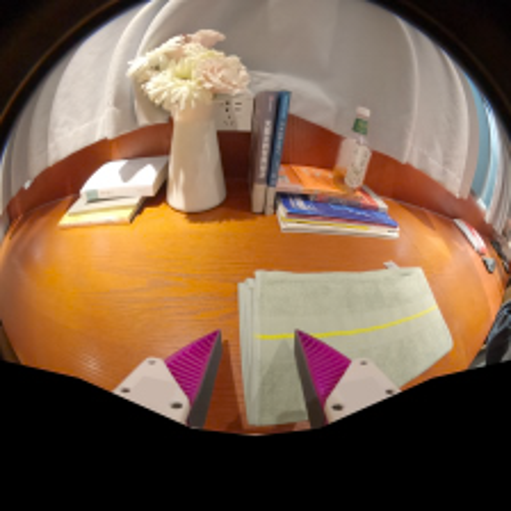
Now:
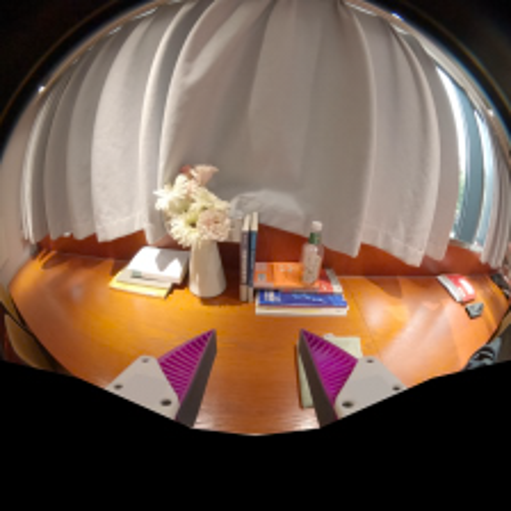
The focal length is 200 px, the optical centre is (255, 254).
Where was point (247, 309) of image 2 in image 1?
[265, 223]
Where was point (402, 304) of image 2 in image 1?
[439, 238]
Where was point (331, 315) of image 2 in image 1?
[384, 237]
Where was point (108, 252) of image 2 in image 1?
[67, 188]
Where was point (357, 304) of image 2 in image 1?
[401, 228]
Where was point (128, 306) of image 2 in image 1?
[78, 244]
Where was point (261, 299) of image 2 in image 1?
[287, 208]
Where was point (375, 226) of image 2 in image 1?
[410, 142]
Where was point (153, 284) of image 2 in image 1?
[115, 203]
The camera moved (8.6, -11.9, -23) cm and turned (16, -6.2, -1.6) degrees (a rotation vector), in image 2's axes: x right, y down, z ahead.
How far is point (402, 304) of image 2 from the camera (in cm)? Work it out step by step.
In image 1: (439, 238)
Lens distortion: too large to triangulate
Depth by eye: about 59.7 cm
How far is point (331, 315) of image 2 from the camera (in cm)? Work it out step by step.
In image 1: (384, 237)
Lens distortion: too large to triangulate
Depth by eye: about 57.0 cm
